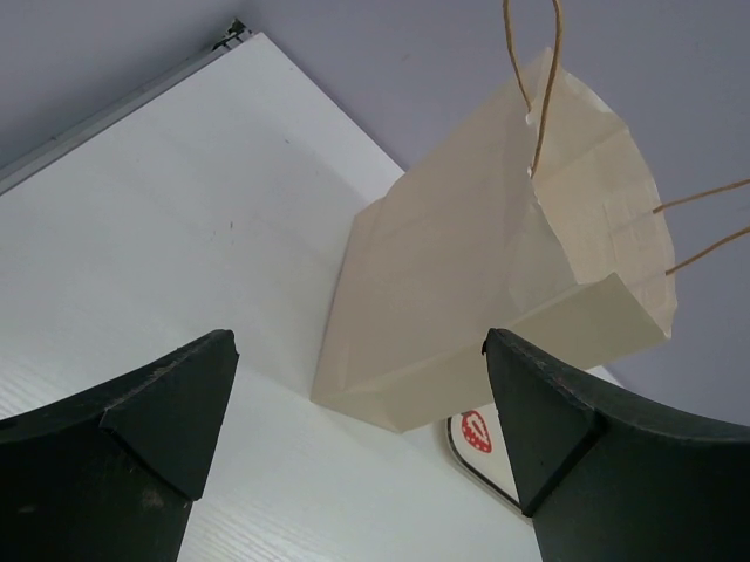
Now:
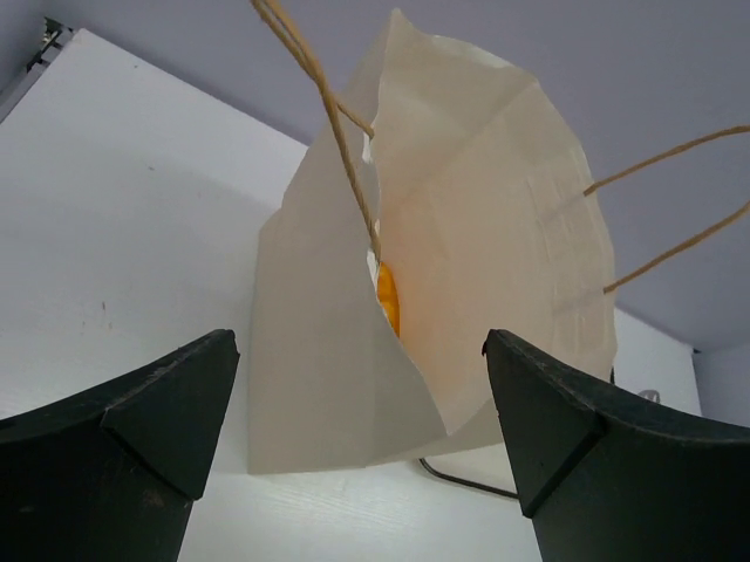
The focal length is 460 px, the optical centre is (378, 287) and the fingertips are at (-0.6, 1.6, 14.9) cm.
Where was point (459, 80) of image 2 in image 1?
[574, 114]
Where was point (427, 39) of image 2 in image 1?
[562, 75]
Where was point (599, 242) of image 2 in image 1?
[662, 245]
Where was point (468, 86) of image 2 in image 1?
[578, 120]
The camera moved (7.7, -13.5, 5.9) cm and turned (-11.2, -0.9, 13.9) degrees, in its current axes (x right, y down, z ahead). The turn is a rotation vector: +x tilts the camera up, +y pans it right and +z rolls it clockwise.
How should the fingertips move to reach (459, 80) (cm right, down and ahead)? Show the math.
Same point in image 1: (574, 114)
Lens distortion: small
With the camera's turn undone = (574, 114) rotated by (11.2, 0.9, -13.9) degrees = (540, -50)
Parallax in y = -50 - 80 = -130 px
Pixels from centre = -50 - 287 = -337 px
Depth = (focal length * move down - pixels from centre * move ahead) / parallax = (460 * (-13.5) - (-337) * 5.9) / (-130) = (-6210 - (-1988.3)) / (-130) = -4221.7 / (-130) = 32.5 cm
Right of the camera ~ 5.8 cm
Down from the camera ~ -14.8 cm
Offset = (right, down, depth) - fingertips = (5.8, -14.8, 32.5) - (-0.6, 1.6, 14.9) = (6.4, -16.4, 17.6) cm
Between the fingers? no
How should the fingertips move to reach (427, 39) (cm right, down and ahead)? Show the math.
Same point in image 1: (562, 75)
Lens distortion: small
With the camera's turn undone = (562, 75) rotated by (11.2, 0.9, -13.9) degrees = (519, -94)
Parallax in y = -94 - 39 = -133 px
Pixels from centre = -94 - 287 = -381 px
Depth = (focal length * move down - pixels from centre * move ahead) / parallax = (460 * (-13.5) - (-381) * 5.9) / (-133) = (-6210 - (-2247.9)) / (-133) = -3962.1 / (-133) = 29.8 cm
Right of the camera ~ 3.2 cm
Down from the camera ~ -16.3 cm
Offset = (right, down, depth) - fingertips = (3.2, -16.3, 29.8) - (-0.6, 1.6, 14.9) = (3.8, -17.9, 14.9) cm
Between the fingers? no
